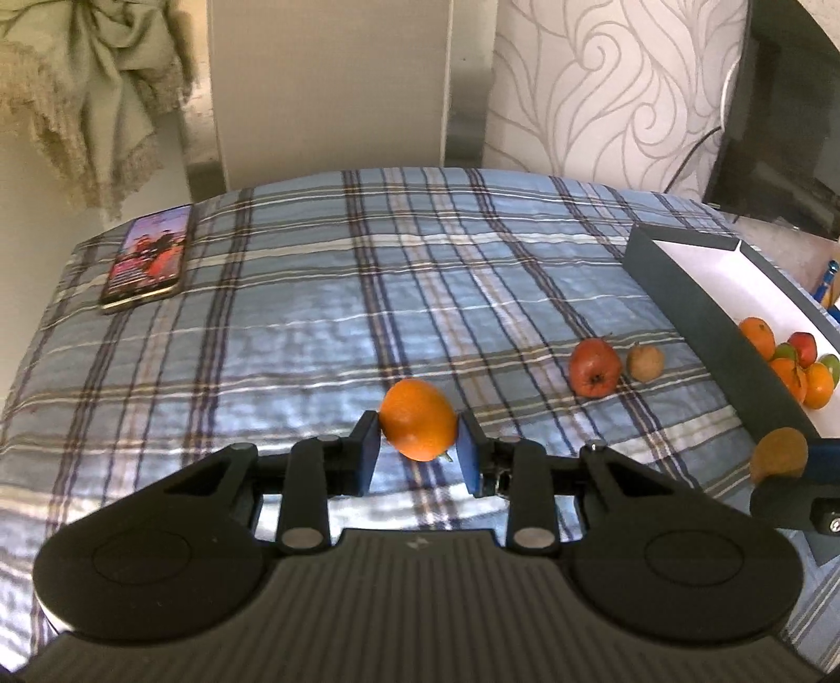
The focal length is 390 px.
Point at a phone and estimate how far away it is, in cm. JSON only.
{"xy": [147, 260], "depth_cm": 27.3}
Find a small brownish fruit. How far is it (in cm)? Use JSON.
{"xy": [644, 361], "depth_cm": 20.2}
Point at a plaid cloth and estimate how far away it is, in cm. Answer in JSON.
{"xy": [315, 326], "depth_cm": 23.3}
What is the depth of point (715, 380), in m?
0.208
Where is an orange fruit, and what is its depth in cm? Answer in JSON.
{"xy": [419, 419], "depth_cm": 14.1}
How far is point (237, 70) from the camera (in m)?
0.349
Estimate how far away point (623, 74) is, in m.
0.462
